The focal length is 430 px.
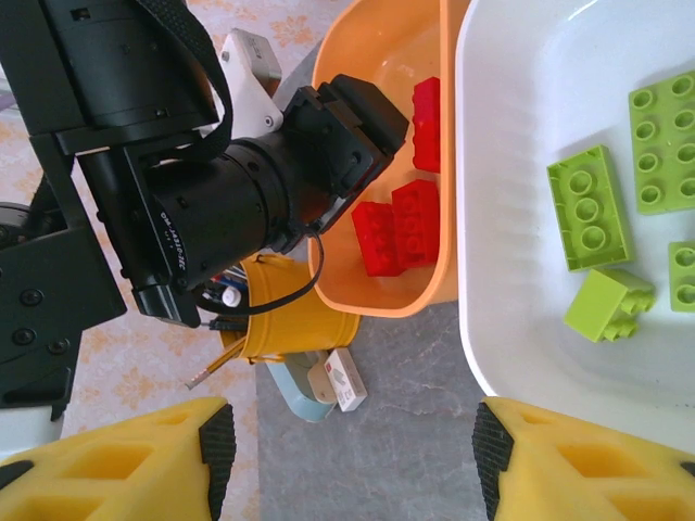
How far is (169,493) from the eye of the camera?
0.063m

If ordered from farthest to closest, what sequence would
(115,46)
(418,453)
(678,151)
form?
(418,453)
(678,151)
(115,46)

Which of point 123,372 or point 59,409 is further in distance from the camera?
point 123,372

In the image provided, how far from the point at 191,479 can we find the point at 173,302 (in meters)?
0.118

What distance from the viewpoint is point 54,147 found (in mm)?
145

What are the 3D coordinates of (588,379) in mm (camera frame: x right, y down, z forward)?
(127, 66, 227)

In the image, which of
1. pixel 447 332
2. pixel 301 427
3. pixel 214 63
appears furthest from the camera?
pixel 301 427

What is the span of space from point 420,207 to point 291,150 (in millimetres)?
132

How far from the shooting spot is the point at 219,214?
0.587 ft

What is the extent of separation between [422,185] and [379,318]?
13.8cm

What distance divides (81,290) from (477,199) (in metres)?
0.195

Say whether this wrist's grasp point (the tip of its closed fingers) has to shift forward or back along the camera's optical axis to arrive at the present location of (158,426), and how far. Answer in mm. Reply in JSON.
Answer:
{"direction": "back", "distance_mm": 19}

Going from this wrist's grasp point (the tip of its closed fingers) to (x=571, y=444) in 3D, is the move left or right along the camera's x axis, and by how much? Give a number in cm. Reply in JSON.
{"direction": "right", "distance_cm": 3.6}

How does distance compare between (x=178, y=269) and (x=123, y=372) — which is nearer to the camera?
(x=178, y=269)

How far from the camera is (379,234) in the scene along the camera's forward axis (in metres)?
0.353

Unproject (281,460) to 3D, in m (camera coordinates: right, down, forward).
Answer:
(-0.092, 0.268, 0.555)

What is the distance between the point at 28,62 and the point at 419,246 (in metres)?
0.248

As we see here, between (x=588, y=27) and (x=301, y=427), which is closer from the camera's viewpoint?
(x=588, y=27)

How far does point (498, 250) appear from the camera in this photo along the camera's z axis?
24.6 cm

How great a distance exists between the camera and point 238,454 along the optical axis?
659 mm

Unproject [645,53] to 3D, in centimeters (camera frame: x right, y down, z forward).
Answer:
(15.3, -10.6, 21.9)

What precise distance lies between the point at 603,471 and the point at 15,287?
0.167m

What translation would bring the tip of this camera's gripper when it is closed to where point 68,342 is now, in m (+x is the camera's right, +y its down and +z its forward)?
(-0.101, -0.005, 0.056)

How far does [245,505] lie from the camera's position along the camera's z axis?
653 millimetres

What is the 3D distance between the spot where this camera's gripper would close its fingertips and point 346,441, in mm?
373

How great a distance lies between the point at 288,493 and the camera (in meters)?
0.537

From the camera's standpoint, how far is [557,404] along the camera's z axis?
0.202 metres
